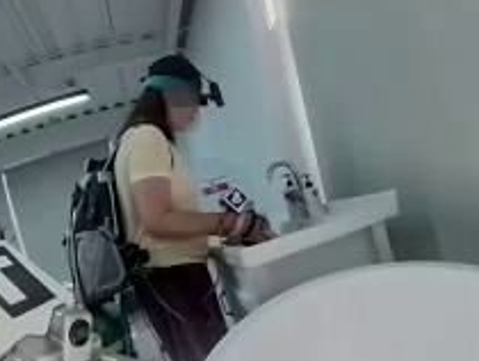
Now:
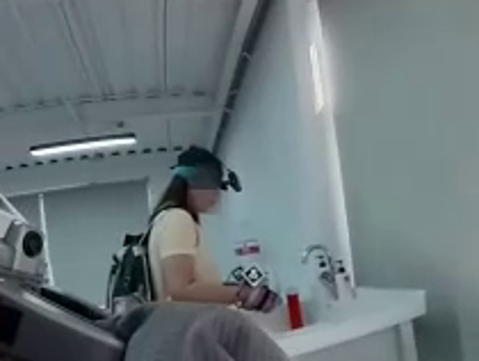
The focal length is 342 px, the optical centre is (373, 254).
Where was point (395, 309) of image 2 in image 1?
[366, 212]
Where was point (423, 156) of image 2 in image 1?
[383, 51]
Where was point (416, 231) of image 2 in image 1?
[383, 133]
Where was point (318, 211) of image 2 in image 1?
[281, 130]
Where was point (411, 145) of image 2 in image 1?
[370, 41]
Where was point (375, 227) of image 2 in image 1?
[341, 138]
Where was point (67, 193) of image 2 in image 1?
[28, 166]
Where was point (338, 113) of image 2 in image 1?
[292, 24]
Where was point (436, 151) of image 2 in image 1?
[396, 43]
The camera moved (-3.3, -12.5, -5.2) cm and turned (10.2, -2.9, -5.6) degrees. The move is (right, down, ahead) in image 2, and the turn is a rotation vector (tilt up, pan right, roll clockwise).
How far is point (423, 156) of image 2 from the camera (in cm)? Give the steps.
Match in image 1: (383, 51)
Lens distortion: too large to triangulate
Estimated depth ≈ 123.5 cm
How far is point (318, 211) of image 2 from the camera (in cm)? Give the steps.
Match in image 1: (281, 130)
Lens distortion: too large to triangulate
Estimated depth ≈ 177.2 cm
